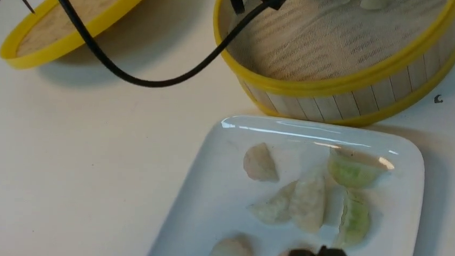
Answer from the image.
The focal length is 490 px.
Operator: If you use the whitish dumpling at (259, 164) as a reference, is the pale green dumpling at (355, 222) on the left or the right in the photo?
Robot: Right
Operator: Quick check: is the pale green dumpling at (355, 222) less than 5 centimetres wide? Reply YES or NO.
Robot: YES
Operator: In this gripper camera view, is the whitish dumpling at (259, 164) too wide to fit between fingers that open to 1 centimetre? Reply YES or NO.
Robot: YES
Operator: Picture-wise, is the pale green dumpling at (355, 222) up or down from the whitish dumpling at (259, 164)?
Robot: Down
